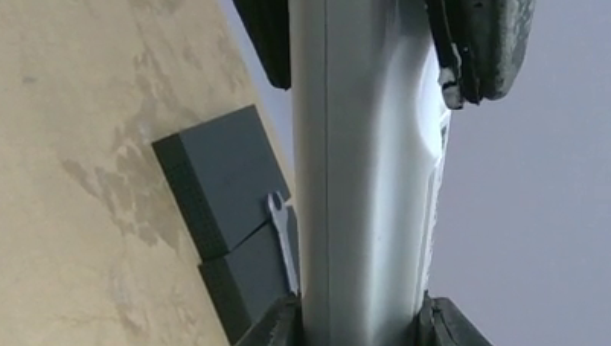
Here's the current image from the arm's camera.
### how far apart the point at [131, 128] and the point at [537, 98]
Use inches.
about 16.6 inches

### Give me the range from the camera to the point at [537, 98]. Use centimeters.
about 69.1 centimeters

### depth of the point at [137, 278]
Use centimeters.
about 45.5 centimeters

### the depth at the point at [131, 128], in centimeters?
about 50.5 centimeters

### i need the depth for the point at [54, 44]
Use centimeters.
about 45.2 centimeters

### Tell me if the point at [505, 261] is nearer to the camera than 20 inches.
nope

